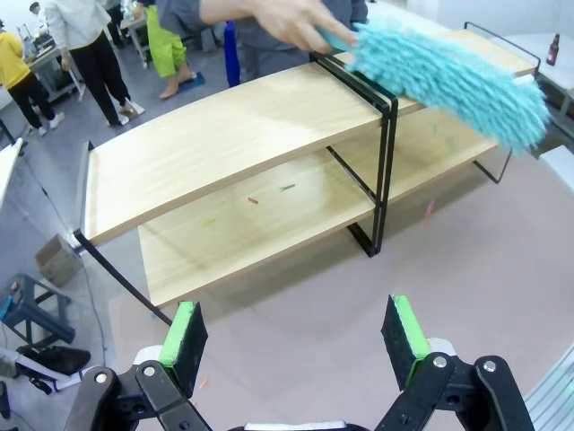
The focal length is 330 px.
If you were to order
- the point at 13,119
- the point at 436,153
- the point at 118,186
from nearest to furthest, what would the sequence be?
the point at 118,186, the point at 436,153, the point at 13,119

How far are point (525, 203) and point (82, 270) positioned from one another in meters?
1.91

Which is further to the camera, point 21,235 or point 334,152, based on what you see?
point 21,235

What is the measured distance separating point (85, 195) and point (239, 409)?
42.8 cm

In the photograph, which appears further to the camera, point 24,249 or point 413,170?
point 24,249

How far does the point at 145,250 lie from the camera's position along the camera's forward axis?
0.54 meters

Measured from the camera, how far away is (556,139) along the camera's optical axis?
1.53 m

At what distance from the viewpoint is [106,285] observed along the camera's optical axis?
141.7 cm

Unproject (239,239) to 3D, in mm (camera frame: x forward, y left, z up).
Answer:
(529, 78, -31)

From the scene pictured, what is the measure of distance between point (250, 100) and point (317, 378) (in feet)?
1.54

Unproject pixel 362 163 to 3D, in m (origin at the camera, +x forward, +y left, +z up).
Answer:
(0.593, -0.142, 0.106)

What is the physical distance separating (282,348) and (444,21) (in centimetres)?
189.3

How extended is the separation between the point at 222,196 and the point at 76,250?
146.5 centimetres

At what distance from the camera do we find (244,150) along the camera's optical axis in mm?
383

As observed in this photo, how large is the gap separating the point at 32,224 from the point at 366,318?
227.4 cm

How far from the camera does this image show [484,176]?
0.73m

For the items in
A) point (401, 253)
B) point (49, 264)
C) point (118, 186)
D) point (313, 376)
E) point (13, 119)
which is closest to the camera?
point (118, 186)

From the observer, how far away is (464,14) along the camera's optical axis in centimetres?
145.6

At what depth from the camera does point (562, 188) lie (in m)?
0.67

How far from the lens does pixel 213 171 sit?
36.9 centimetres

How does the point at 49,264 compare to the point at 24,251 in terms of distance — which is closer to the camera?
the point at 49,264

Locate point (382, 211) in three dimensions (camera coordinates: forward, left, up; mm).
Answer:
(534, -161, 15)

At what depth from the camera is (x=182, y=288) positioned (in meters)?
0.48
